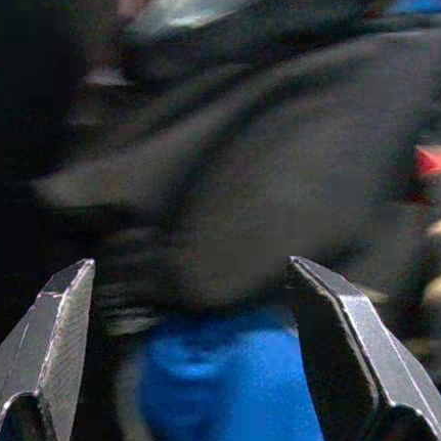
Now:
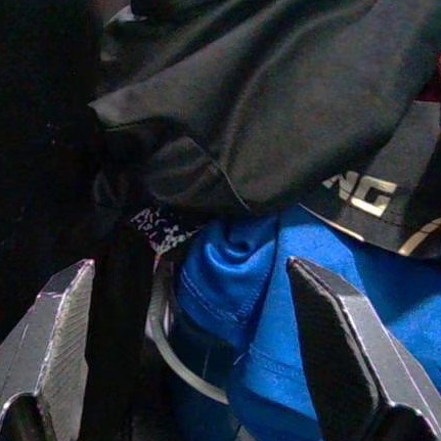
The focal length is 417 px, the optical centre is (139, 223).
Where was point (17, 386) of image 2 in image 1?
on the gripper
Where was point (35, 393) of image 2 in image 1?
on the gripper
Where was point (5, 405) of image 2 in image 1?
on the gripper
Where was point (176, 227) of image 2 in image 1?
moved
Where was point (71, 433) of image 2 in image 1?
on the gripper
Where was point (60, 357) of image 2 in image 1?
on the gripper
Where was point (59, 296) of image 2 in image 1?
on the gripper
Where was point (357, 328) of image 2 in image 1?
on the gripper
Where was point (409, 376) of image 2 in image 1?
on the gripper
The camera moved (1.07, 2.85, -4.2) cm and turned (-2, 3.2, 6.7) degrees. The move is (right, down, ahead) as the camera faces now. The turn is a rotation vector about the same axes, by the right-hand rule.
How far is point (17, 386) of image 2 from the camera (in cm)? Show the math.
In image 1: it moves with the camera, so can't triangulate
Depth ≈ 7.1 cm
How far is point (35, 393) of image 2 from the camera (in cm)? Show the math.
In image 1: it moves with the camera, so can't triangulate
Depth ≈ 6.9 cm
